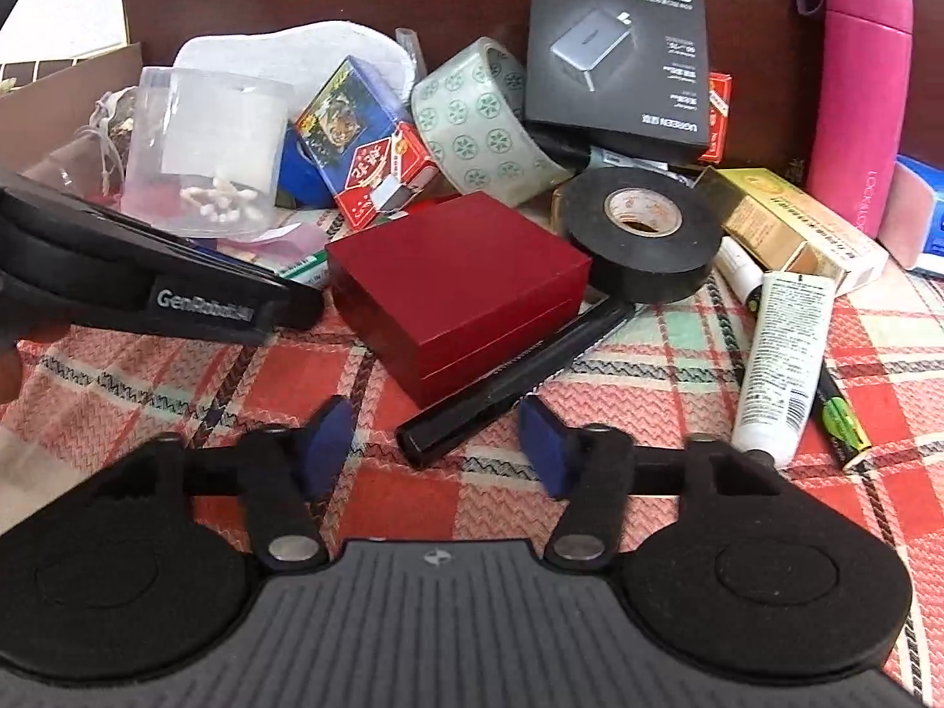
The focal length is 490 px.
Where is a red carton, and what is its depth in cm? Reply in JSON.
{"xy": [451, 289], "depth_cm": 16.7}
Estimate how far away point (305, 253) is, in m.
0.231
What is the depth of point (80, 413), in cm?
15.4
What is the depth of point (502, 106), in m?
0.211
